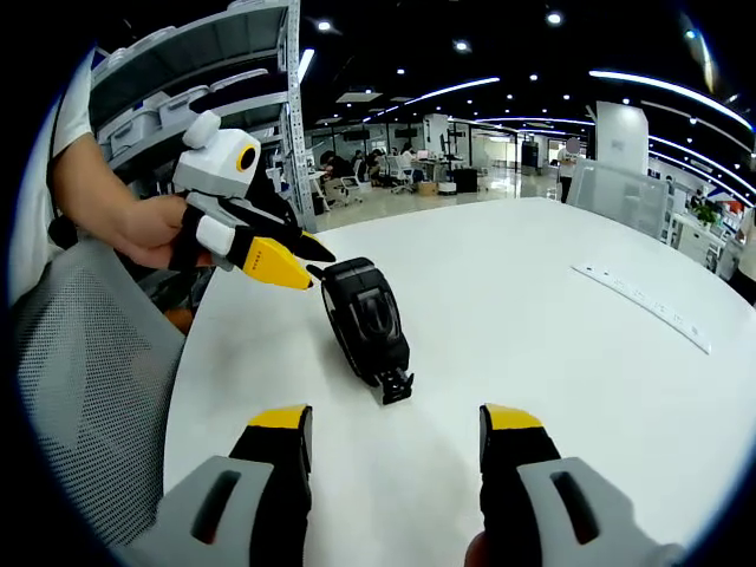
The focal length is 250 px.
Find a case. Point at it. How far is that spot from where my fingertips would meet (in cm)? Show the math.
Where the fingertips would meet: pixel (396, 404), depth ≈ 12.5 cm
Case: pixel (367, 314), depth ≈ 17.1 cm
Forward = object depth − fingertip depth = 17.1 − 12.5 = 4.6 cm
Right of the fingertips ≈ -1.8 cm
Down from the fingertips ≈ -4.5 cm
Straight-line distance = √(forward² + right² + down²) = √(4.6² + (-1.8)² + (-4.5)²) = 6.7 cm
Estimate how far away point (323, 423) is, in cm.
16.3
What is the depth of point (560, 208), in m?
0.701
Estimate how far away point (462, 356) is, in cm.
21.2
